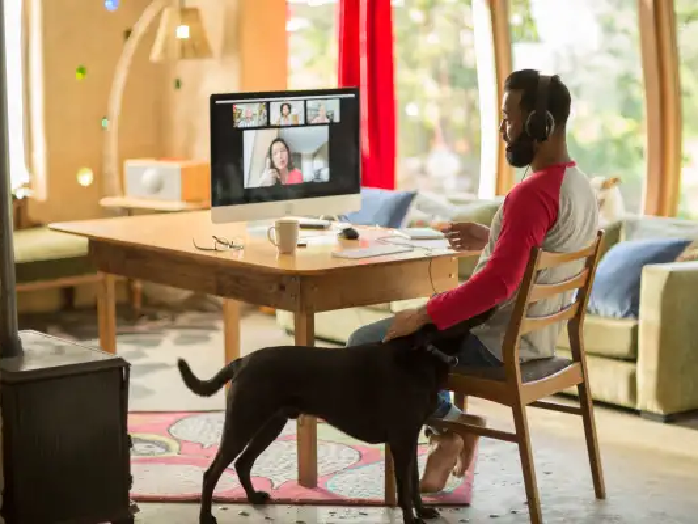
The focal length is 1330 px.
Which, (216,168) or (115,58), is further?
(115,58)

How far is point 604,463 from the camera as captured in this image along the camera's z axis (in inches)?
181

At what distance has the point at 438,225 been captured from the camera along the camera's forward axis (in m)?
5.42

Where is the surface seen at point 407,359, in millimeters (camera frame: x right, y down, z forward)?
(165, 273, 3720)

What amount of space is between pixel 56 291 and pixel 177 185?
38.9 inches

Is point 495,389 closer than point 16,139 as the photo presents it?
Yes

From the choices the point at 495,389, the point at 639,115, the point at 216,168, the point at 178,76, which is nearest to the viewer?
the point at 495,389

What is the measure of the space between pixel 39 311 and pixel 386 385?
4.16 metres

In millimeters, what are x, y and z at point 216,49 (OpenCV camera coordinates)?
(-748, -1204, 7514)

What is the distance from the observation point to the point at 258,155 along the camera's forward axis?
4.75 m

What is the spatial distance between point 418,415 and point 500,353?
1.14 feet

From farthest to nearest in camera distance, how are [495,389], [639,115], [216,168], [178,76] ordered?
[178,76], [639,115], [216,168], [495,389]

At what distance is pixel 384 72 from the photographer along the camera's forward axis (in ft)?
24.3

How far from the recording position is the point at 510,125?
3.88 metres

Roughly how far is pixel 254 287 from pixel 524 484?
106cm

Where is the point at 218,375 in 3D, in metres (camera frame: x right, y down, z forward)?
(-0.38, 0.33, 3.88)

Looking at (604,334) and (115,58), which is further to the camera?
(115,58)

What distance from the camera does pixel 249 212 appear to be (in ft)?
15.5

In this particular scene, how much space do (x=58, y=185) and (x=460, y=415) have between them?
4.16 meters

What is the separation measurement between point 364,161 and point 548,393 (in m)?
3.61

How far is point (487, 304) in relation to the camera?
146 inches

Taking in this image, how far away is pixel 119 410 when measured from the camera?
148 inches

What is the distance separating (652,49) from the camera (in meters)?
6.31
